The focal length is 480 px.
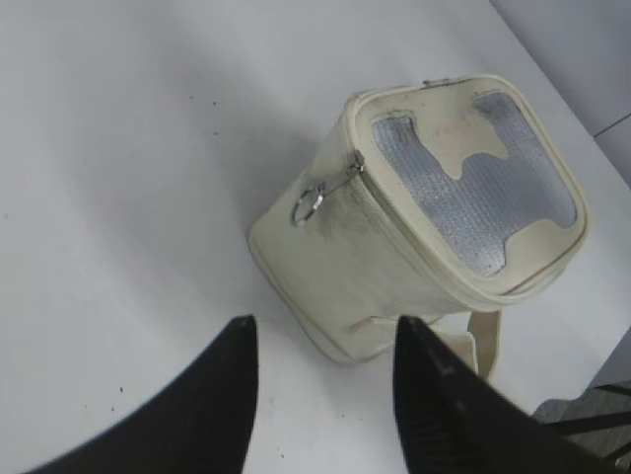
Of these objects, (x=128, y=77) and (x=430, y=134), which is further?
(x=128, y=77)

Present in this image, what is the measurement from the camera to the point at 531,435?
0.232 ft

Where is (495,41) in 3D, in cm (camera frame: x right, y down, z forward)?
(28.1, -28.0, 76.5)

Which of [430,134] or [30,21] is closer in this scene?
[430,134]

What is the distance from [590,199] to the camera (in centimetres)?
68.0

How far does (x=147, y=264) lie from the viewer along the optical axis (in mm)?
325

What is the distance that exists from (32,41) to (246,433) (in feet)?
1.197

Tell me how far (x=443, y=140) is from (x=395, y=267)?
0.098m

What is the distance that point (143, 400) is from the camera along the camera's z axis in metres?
0.286

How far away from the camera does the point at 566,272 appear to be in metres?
0.568

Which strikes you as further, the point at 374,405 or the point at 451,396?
the point at 374,405

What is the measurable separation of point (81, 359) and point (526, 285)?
0.260 m

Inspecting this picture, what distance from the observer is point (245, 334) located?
0.105 metres

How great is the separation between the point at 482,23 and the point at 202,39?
51.4cm

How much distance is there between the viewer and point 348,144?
26.8 centimetres

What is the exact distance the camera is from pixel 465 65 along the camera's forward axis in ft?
2.238

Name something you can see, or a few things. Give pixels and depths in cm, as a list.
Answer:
- zipper (367,202): 26.1 cm

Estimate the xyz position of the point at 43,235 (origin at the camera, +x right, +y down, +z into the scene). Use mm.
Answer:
(-167, 9, 301)
